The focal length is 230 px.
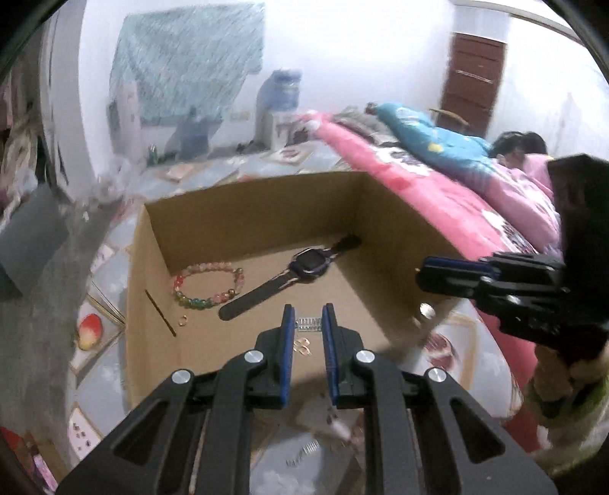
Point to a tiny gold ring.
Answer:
(183,321)

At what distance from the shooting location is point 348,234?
1.198 ft

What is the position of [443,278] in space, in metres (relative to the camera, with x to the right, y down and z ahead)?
(0.089, 0.014, 0.132)

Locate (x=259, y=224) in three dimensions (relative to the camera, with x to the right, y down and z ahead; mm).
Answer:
(-58, -41, 295)

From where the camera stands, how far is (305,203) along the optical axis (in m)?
0.303

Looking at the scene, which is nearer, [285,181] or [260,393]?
[260,393]

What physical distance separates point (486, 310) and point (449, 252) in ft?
0.403

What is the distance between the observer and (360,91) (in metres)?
1.841

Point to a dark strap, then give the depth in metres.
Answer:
(310, 262), 0.303 metres

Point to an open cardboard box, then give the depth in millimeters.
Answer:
(267, 220), 297 millimeters

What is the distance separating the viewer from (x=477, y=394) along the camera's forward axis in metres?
0.191

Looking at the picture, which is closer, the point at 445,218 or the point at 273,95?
the point at 445,218

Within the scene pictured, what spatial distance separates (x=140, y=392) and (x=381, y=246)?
31.4 cm

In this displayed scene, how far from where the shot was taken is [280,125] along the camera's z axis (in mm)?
1719

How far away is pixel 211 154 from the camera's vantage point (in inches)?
69.65

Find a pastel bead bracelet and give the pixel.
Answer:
[207,285]

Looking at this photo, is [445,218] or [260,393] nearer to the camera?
[260,393]

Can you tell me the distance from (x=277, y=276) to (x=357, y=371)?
0.229 meters

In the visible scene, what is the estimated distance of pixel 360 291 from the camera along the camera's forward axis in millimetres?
294

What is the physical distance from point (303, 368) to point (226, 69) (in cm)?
210.9

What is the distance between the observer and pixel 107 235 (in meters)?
0.311
